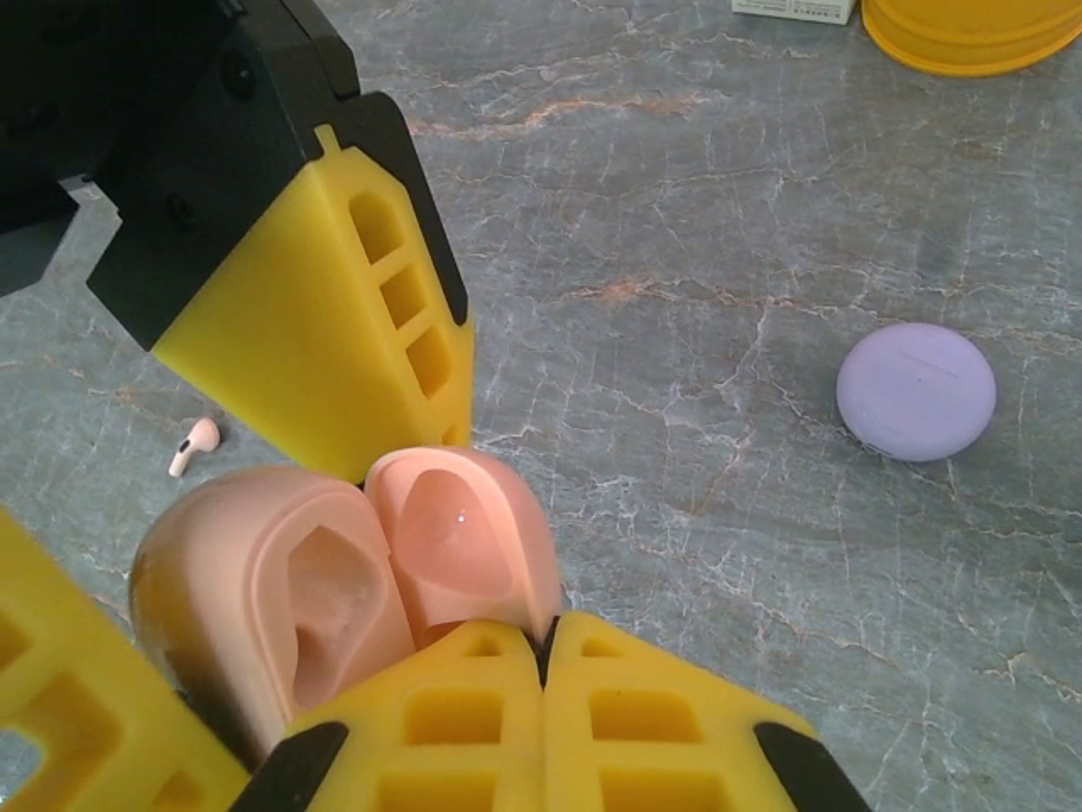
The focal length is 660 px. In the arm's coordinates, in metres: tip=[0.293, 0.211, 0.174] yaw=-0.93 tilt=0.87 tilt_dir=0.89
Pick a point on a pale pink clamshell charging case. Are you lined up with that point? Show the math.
Pale pink clamshell charging case: pixel (267, 604)
Going straight down, the gripper lands at: (677, 656)
Offset right in the image ≈ -0.019 m
Offset up in the image ≈ 0.004 m
Image right, in the arm's axes = (cos(yaw), sin(yaw)) = (cos(-0.93), sin(-0.93)) = (0.598, -0.802)
Image up, in the arm's axes = (-sin(yaw), cos(yaw)) = (0.802, 0.598)
Move = offset right × image right + offset up × image up = -0.019 × (0.598, -0.802) + 0.004 × (0.802, 0.598) = (-0.008, 0.018) m
Target = tip + move = (0.293, 0.211) + (-0.008, 0.018) = (0.285, 0.229) m
Length of the move = √((-0.008)² + 0.018²) = 0.01970 m
Lined up (within 0.02 m)? 0.01970 < 0.02, so yes
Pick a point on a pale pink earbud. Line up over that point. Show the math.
Pale pink earbud: pixel (205, 435)
Going straight down, the gripper lands at: (677, 656)
Offset right in the image ≈ -0.215 m
Offset up in the image ≈ 0.100 m
Image right, in the arm's axes = (cos(yaw), sin(yaw)) = (cos(-0.93), sin(-0.93)) = (0.598, -0.802)
Image up, in the arm's axes = (-sin(yaw), cos(yaw)) = (0.802, 0.598)
Move = offset right × image right + offset up × image up = -0.215 × (0.598, -0.802) + 0.100 × (0.802, 0.598) = (-0.048, 0.232) m
Target = tip + move = (0.293, 0.211) + (-0.048, 0.232) = (0.245, 0.443) m
Length of the move = √((-0.048)² + 0.232²) = 0.237 m
Lined up before the move (within 0.02 m)? 0.237 ≥ 0.02, so no
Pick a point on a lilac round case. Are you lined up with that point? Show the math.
Lilac round case: pixel (915, 381)
Going straight down, the gripper lands at: (677, 656)
Offset right in the image ≈ 0.090 m
Offset up in the image ≈ 0.087 m
Image right, in the arm's axes = (cos(yaw), sin(yaw)) = (cos(-0.93), sin(-0.93)) = (0.598, -0.802)
Image up, in the arm's axes = (-sin(yaw), cos(yaw)) = (0.802, 0.598)
Move = offset right × image right + offset up × image up = 0.090 × (0.598, -0.802) + 0.087 × (0.802, 0.598) = (0.124, -0.020) m
Target = tip + move = (0.293, 0.211) + (0.124, -0.020) = (0.417, 0.191) m
Length of the move = √(0.124² + (-0.020)²) = 0.126 m
Lined up (within 0.02 m)? 0.126 ≥ 0.02, so no
